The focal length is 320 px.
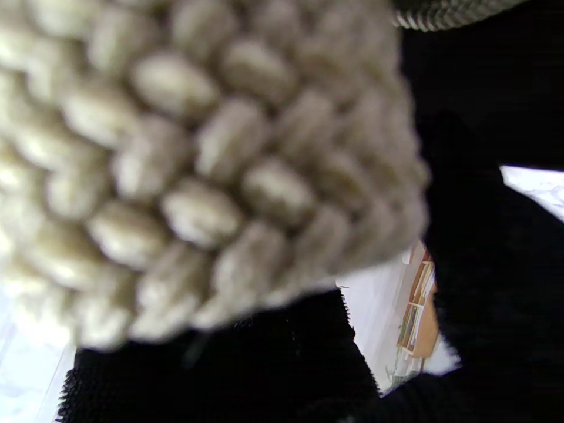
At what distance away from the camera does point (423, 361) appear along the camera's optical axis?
0.946 m

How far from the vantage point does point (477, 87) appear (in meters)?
0.119

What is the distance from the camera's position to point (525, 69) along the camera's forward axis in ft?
0.358

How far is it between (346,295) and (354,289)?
2.7 centimetres

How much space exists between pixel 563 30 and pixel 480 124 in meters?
0.033

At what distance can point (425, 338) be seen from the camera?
3.061ft

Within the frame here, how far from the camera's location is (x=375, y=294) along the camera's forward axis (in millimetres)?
735

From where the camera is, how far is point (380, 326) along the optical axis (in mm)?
768

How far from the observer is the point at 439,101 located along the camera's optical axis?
12.8 cm

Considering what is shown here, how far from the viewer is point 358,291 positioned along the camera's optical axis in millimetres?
691

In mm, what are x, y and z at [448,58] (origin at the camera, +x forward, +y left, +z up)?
(123, -62, 57)

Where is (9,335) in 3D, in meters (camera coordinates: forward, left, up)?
(0.341, 0.310, -0.141)

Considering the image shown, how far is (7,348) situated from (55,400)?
0.089 meters

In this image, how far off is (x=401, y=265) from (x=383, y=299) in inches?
3.82

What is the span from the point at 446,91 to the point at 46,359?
474 mm

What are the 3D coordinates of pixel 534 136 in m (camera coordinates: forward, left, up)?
(0.111, -0.083, 0.025)

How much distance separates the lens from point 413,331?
2.879ft
